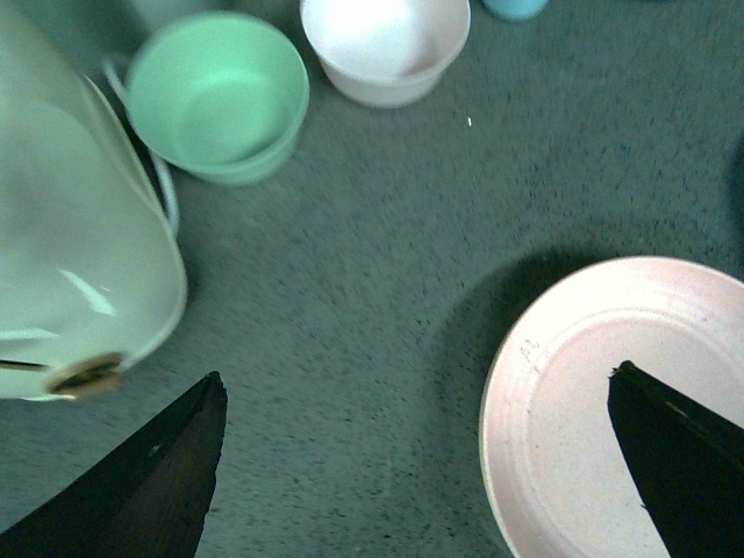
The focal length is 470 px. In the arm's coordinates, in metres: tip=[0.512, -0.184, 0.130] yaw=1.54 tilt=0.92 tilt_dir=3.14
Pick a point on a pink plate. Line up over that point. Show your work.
Pink plate: pixel (667, 314)
Going straight down, the gripper lands at: (392, 445)
Error right in the image ~ 0.186 m
Error up in the image ~ 0.084 m
Image right, in the arm's axes = (cos(yaw), sin(yaw)) = (cos(1.54), sin(1.54)) = (0.031, 1.000)
Image up, in the arm's axes = (-sin(yaw), cos(yaw)) = (-1.000, 0.031)
Move = error right * image right + error up * image up = 0.186 * (0.031, 1.000) + 0.084 * (-1.000, 0.031) = (-0.078, 0.189) m
New position = tip + move = (0.512, -0.184) + (-0.078, 0.189) = (0.434, 0.005) m
Distance to move = sqrt((-0.078)**2 + 0.189**2) = 0.204 m
Already lined up (within 0.02 m)? 0.204 >= 0.02, so no
